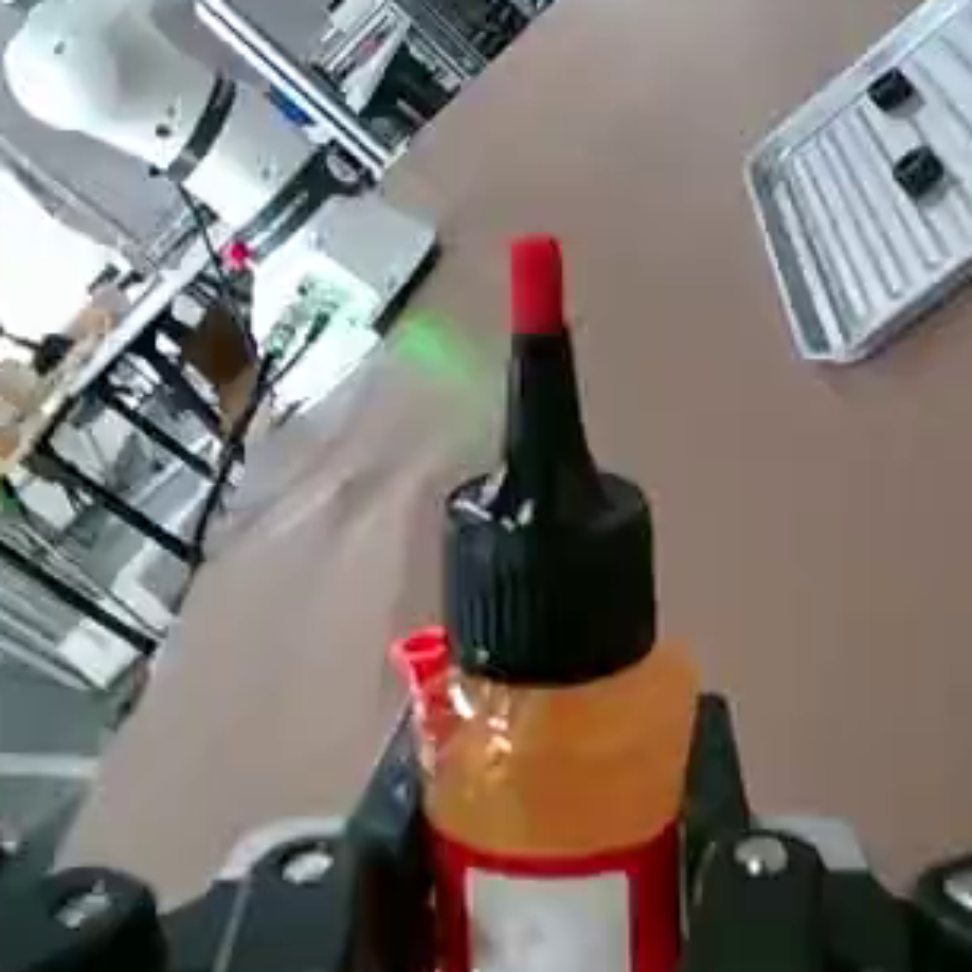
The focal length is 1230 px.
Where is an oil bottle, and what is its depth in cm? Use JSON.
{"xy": [557, 754], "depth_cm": 11.4}
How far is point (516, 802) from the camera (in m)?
0.11
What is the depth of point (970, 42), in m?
0.64
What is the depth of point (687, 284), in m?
0.71
